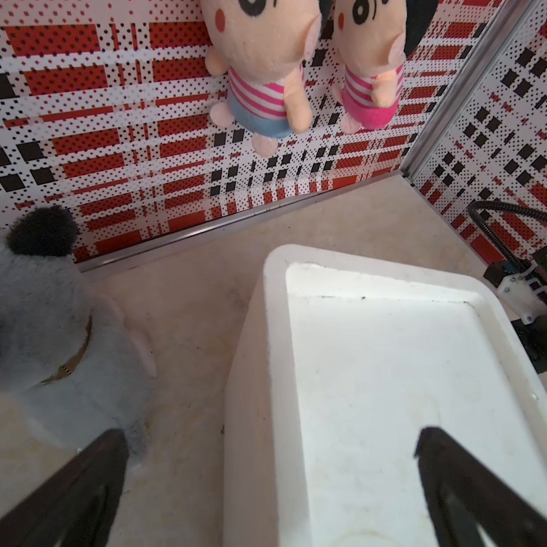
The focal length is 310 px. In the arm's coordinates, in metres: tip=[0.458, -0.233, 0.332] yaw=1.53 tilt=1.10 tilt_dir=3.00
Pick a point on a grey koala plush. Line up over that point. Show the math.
Grey koala plush: at (18, 321)
Where the gripper would land: (216, 488)
Gap right in the image ~ -0.154 m
Gap up in the image ~ 0.081 m
Image right, in the arm's axes = (cos(yaw), sin(yaw)) = (cos(1.53), sin(1.53)) = (0.041, 0.999)
Image up, in the arm's axes = (-sin(yaw), cos(yaw)) = (-0.999, 0.041)
Move = gap right * image right + gap up * image up = -0.154 * (0.041, 0.999) + 0.081 * (-0.999, 0.041) = (-0.087, -0.151) m
Target = tip + move = (0.458, -0.233) + (-0.087, -0.151) = (0.371, -0.384) m
Length of the move = sqrt((-0.087)**2 + (-0.151)**2) = 0.174 m
Already lined up (within 0.02 m)? 0.174 >= 0.02, so no
